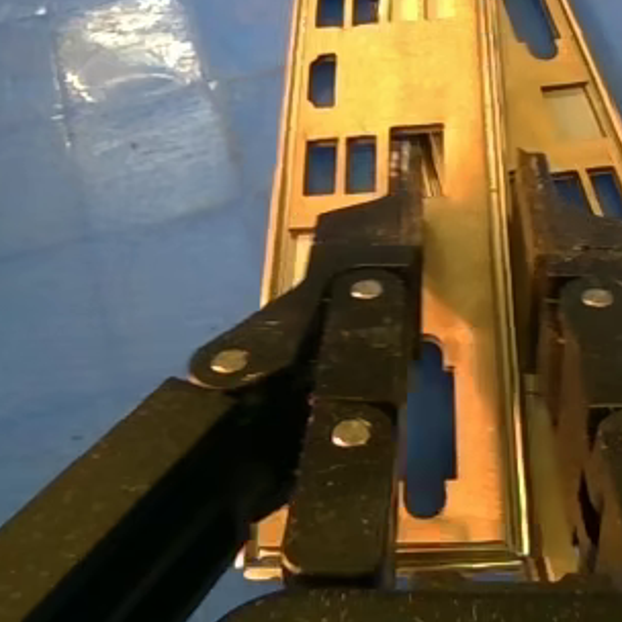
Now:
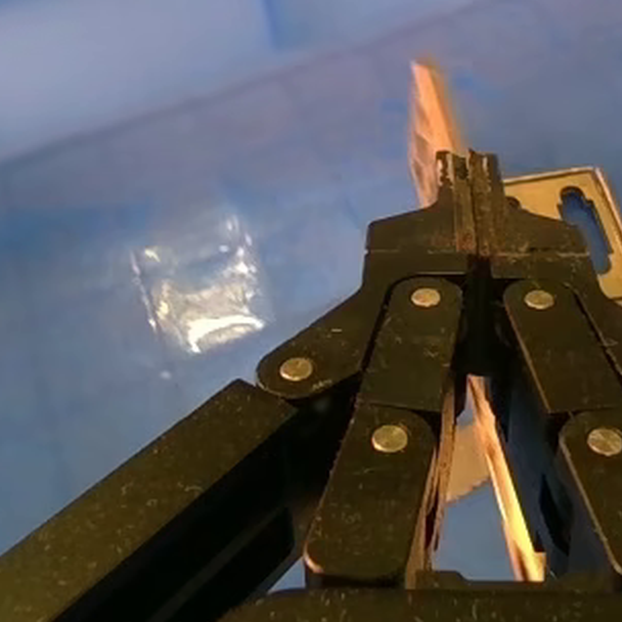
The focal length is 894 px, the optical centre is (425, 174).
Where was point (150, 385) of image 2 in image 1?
[38, 127]
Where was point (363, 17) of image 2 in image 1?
out of view
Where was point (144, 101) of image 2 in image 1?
out of view
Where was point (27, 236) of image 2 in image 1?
out of view
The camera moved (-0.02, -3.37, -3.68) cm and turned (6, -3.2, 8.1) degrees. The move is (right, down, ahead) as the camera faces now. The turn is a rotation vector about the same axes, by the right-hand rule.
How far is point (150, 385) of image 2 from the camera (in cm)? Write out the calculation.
Same point in image 1: (38, 127)
Lens distortion: small
With the camera's turn undone = (38, 127) rotated by (-6, 3.2, -8.1) degrees = (99, 271)
Shift in y = 271 - 385 = -114 px
Pixels from centre = 271 - 174 = 97 px
Depth = (focal length * move down - pixels from centre * move ahead) / shift = (894 * (-3.37) - 97 * (-3.68)) / (-114) = (-3012.78 - (-356.96)) / (-114) = -2655.82 / (-114) = 23.3 cm
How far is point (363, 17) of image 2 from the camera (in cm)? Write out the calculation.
Same point in image 1: out of view, so can't triangulate
Depth by eye ~ 31.6 cm
